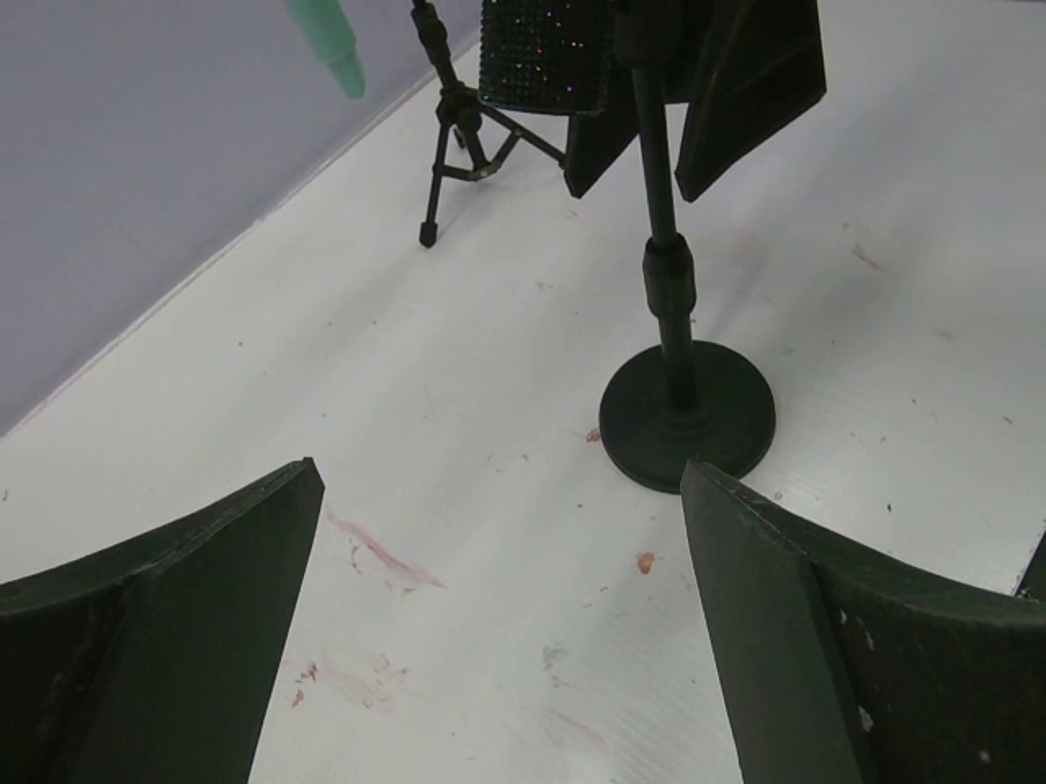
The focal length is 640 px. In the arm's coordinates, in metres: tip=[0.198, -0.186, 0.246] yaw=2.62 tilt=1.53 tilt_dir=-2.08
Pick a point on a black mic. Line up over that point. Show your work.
Black mic: at (546, 49)
Going straight down, the gripper lands at: (635, 701)
Error right in the picture ≈ 0.023 m (measured parallel to the ground, though from here the point appears left of the landing spot)
Error up in the picture ≈ 0.114 m
Picture right, in the arm's axes = (cos(yaw), sin(yaw)) = (cos(2.62), sin(2.62)) = (-0.867, 0.498)
Picture up, in the arm's axes = (-sin(yaw), cos(yaw)) = (-0.498, -0.867)
Move = error right · picture right + error up · picture up = 0.023 · (-0.867, 0.498) + 0.114 · (-0.498, -0.867) = (-0.077, -0.087) m
Goal = tip + move = (0.198, -0.186) + (-0.077, -0.087) = (0.121, -0.273) m
Length of the move = √((-0.077)² + (-0.087)²) = 0.116 m
Lined up before the move (within 0.02 m)? 0.116 ≥ 0.02, so no
